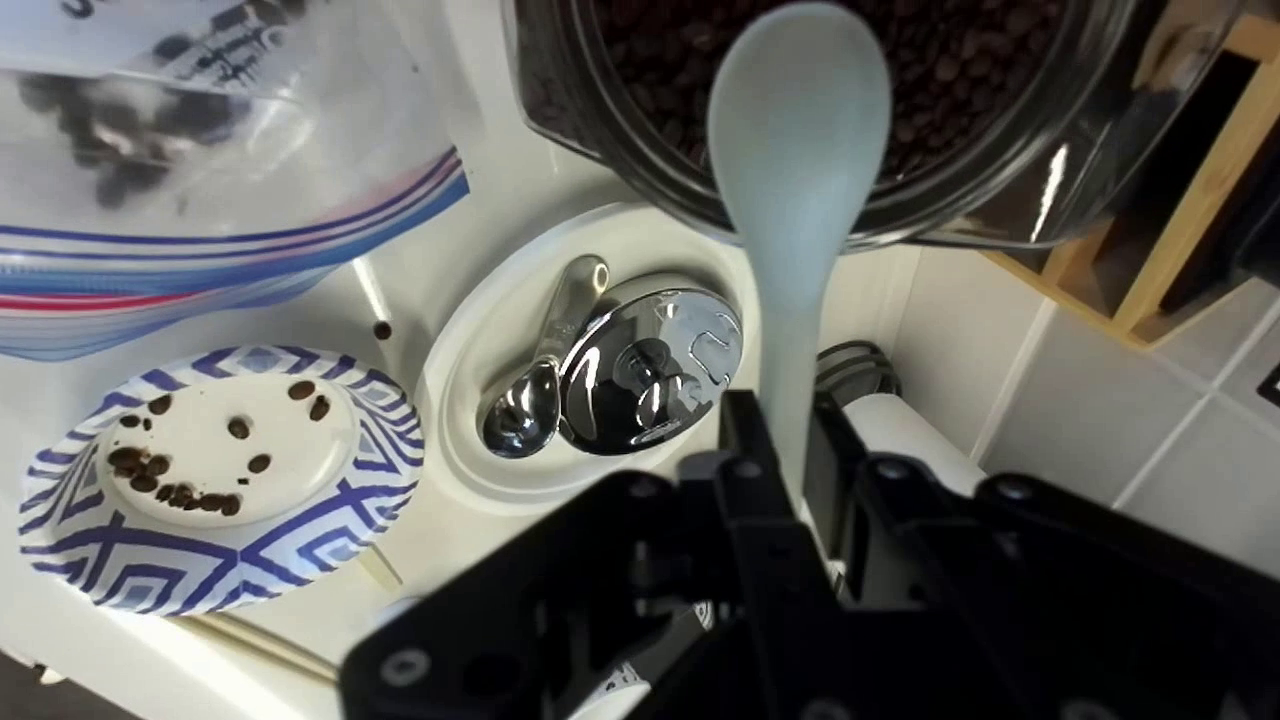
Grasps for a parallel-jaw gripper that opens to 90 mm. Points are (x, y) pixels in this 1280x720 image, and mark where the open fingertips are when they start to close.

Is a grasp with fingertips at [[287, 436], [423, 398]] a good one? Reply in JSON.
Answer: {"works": true}

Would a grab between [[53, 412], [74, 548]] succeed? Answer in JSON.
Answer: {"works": false, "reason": "too_narrow"}

